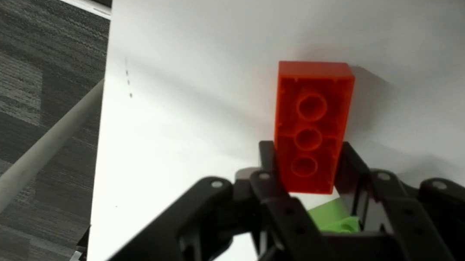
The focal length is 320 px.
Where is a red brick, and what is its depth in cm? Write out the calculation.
Location: (312, 126)
Endpoints: (274, 124), (345, 129)
Size in pixels = √((345 − 274)² + (129 − 124)²) = 71 px
Physical size ≈ 3.2 cm
Distance = focal length × physical size / size in pixels = 320 × 3.2 / 71 = 14.4 cm
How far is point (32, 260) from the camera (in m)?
1.702
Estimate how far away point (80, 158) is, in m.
1.295
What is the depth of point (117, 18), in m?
0.172
